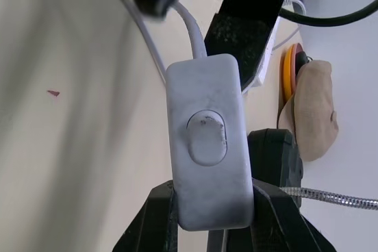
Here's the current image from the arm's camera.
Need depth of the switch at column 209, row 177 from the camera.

roughly 82 mm

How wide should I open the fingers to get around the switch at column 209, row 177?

roughly 24 mm

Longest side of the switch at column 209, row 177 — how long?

roughly 56 mm

